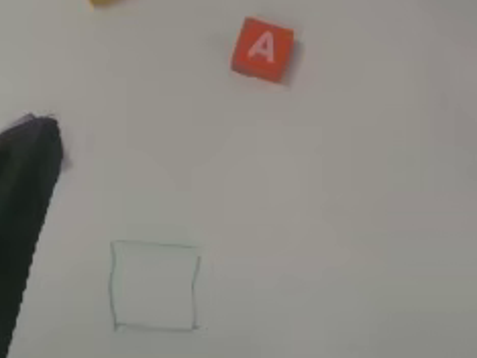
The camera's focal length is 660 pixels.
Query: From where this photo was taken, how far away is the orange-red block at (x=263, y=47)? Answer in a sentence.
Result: In camera coordinates, the orange-red block at (x=263, y=47) has a depth of 388 millimetres.
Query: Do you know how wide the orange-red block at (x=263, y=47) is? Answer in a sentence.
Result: The true width of the orange-red block at (x=263, y=47) is 34 millimetres.
